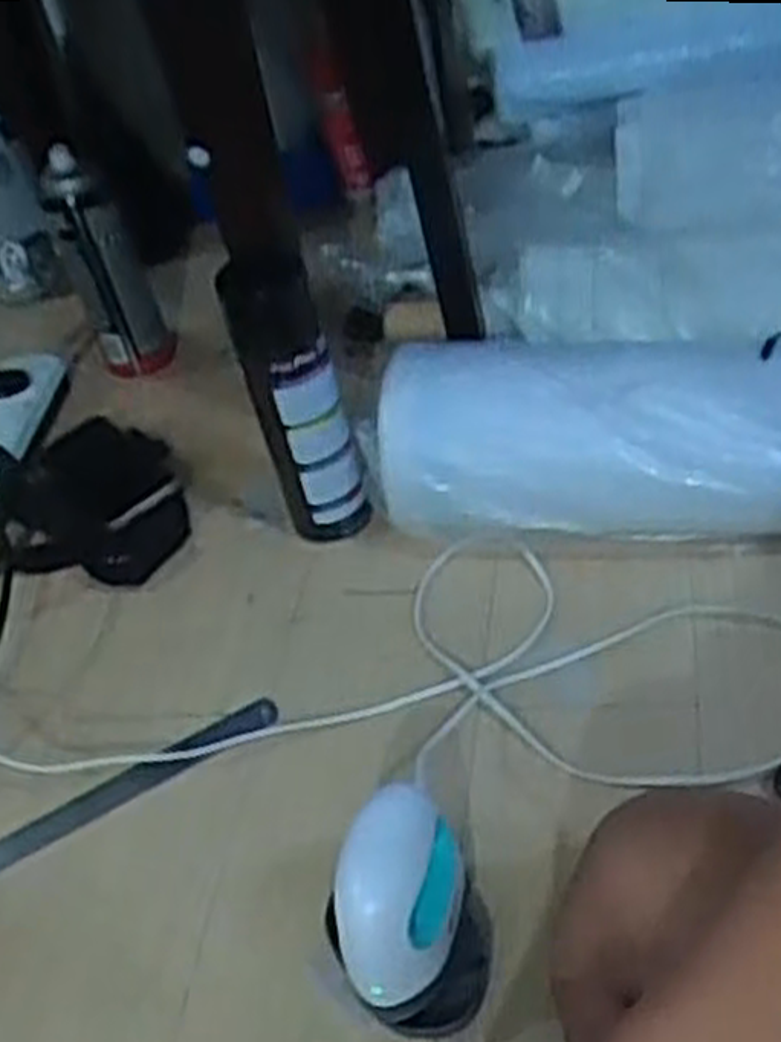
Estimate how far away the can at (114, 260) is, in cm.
112.5
